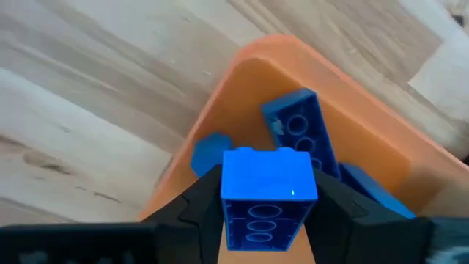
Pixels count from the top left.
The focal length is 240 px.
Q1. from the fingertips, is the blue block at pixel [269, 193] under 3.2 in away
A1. Yes

